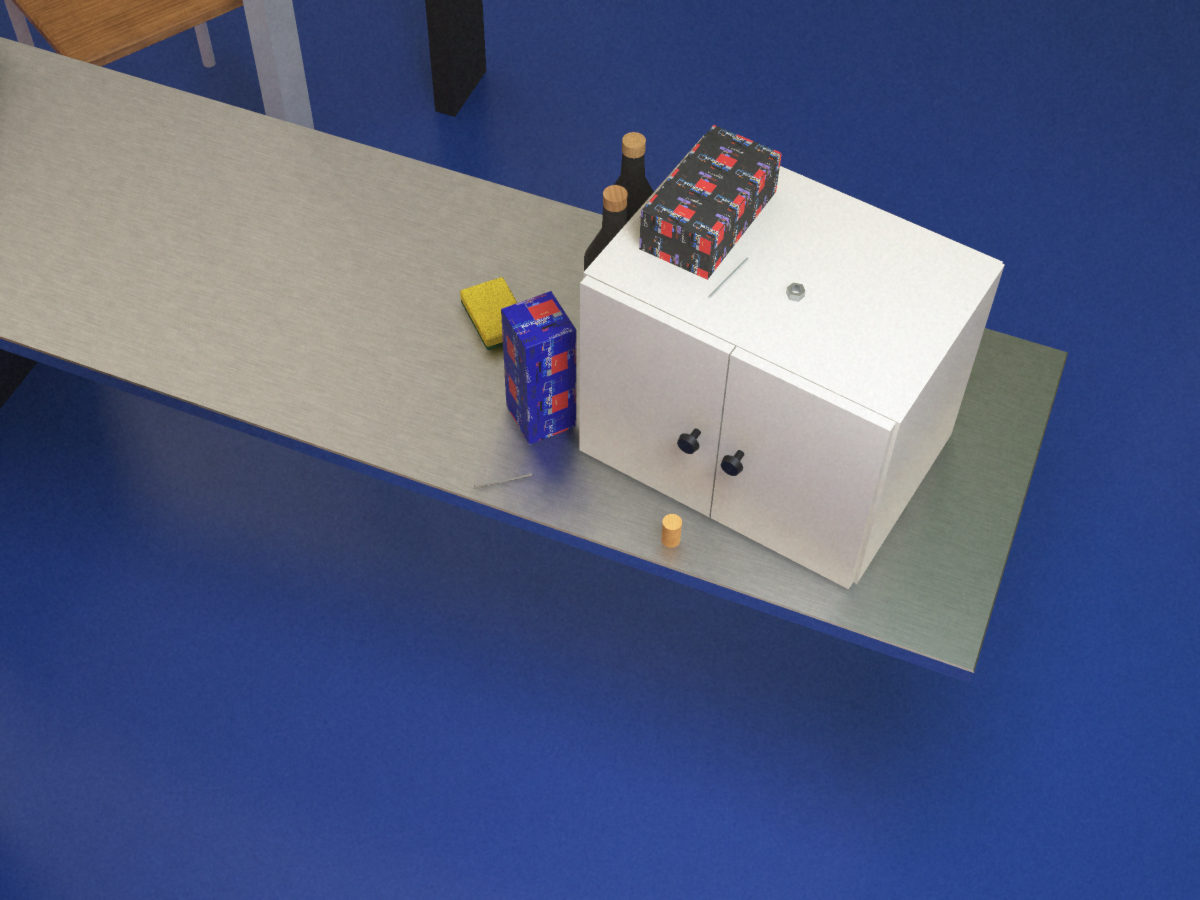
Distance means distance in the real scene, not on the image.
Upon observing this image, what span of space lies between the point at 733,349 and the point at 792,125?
1.872 metres

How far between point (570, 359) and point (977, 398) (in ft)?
1.886

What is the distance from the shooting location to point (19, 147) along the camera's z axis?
2.430m

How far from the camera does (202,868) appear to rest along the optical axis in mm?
2482

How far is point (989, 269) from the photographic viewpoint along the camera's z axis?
72.99 inches

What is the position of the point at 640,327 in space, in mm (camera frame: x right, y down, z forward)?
(47, -141, 1830)

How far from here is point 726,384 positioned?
1.821 metres

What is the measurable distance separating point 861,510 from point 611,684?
0.950 metres

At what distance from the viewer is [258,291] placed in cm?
225.9

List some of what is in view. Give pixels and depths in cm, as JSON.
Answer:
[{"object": "cylinder", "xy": [671, 530], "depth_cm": 197.6}, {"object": "sponge", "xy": [487, 309], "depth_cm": 221.2}]

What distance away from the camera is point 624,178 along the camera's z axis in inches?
80.92

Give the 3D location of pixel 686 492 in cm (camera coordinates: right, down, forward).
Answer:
(11.0, 5.4, 202.1)

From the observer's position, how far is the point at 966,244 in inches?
130.51

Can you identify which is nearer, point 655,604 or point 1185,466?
point 655,604

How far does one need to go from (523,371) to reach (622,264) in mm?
221

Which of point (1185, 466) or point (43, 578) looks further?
point (1185, 466)

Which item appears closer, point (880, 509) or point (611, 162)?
point (880, 509)

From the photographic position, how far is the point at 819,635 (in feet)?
9.014
